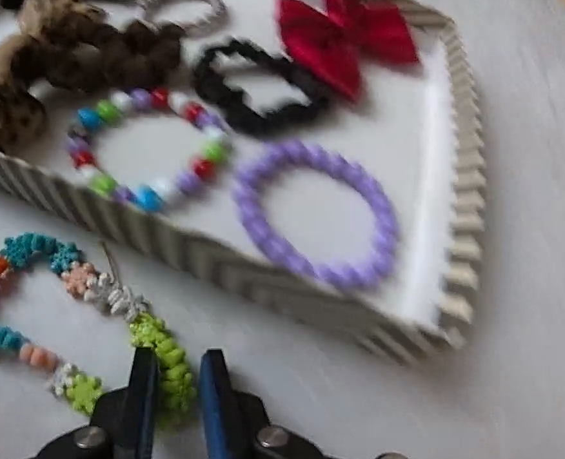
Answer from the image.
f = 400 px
depth of the tray near column 191, row 247	11.4 centimetres
depth of the red bow near column 346, row 24	21.3 centimetres
depth of the spot at pixel column 276, row 184	16.6 centimetres
depth of the spot at pixel column 47, row 16	16.4 centimetres
depth of the spot at pixel column 266, row 273	11.1 centimetres
depth of the spot at pixel column 422, row 329	10.9 centimetres
front-most of the spot at pixel column 12, row 371, the spot at pixel column 120, row 146	the spot at pixel column 12, row 371
the red bow near column 346, row 24–the tray near column 191, row 247 distance	17.4 centimetres
